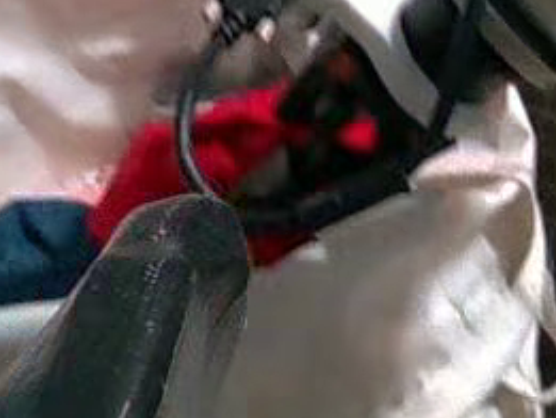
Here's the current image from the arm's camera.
What distance separates point [386, 139] from the camera? In mm, please.
299 mm
Can you tell me whether point [378, 237] or point [128, 122] is closer to the camera?
point [378, 237]
What's the distance between point [516, 56] and point [529, 207]? In mm, please.
80 mm
How far back from the lens is point [529, 207]? In mm, please.
329 mm
